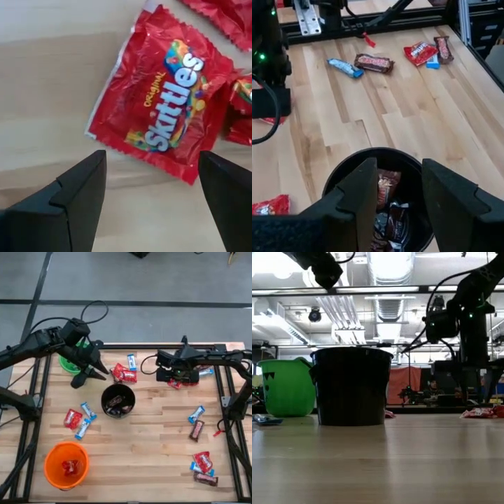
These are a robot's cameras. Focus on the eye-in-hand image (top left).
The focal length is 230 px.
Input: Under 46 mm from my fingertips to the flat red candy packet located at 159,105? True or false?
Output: True
